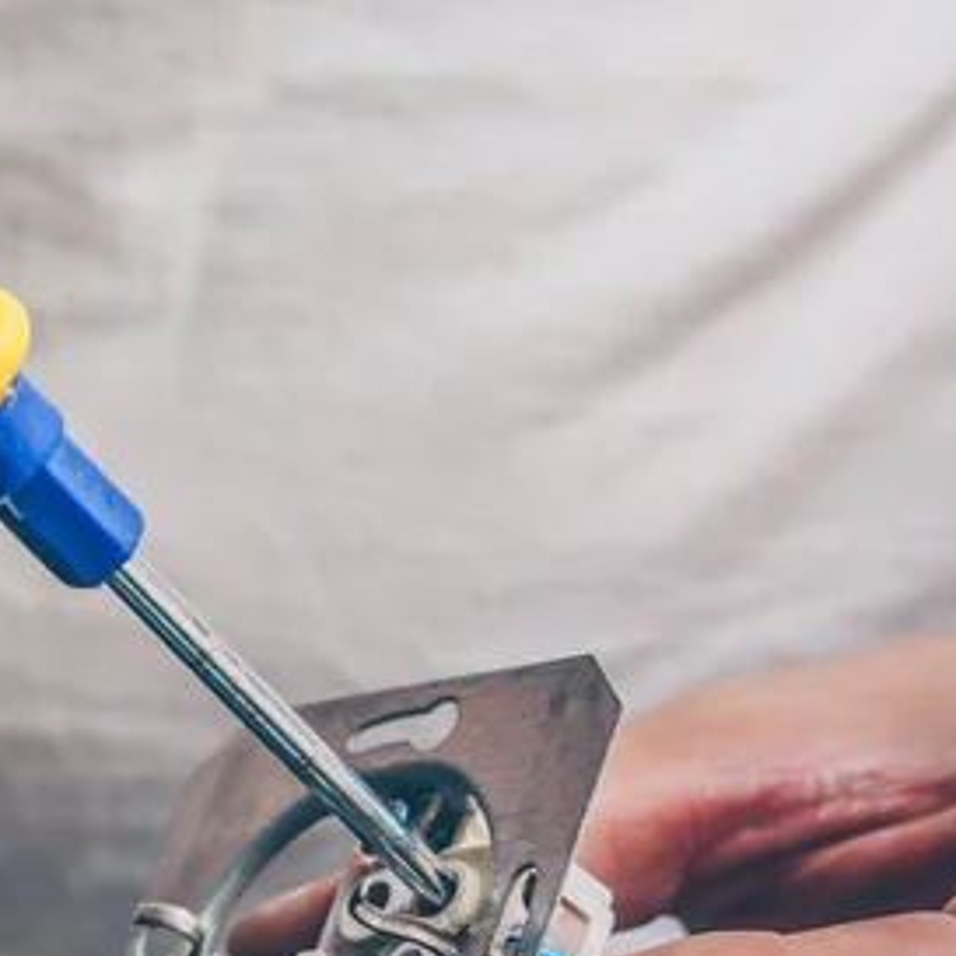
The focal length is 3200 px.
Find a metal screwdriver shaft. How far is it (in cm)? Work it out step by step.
Pixel: (278, 726)
Edge pixels: (120, 569), (446, 898)
Span in the image = sqrt((446 - 120)^2 + (898 - 569)^2) = 463 px
Physical span: about 4.8 cm
Depth = focal length * physical span / span in the image = 3200 * 4.8 / 463 = 33.2 cm
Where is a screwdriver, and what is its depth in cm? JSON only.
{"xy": [8, 442], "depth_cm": 30.9}
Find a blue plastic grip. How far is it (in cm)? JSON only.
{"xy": [47, 488], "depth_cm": 31.3}
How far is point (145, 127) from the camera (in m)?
0.40
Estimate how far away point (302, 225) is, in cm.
40.3
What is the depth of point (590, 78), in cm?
40.4
